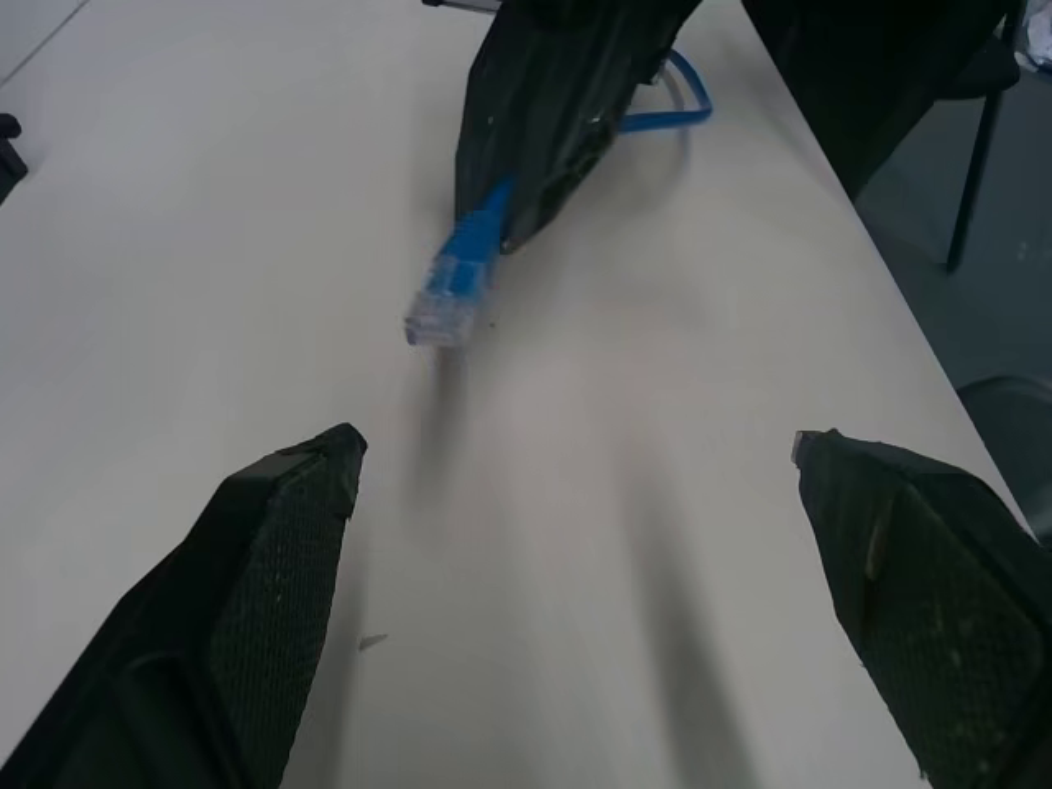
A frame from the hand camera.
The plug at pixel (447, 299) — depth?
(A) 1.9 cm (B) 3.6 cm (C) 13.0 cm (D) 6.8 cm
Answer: (C)
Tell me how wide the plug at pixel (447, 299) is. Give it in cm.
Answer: 1.2 cm.
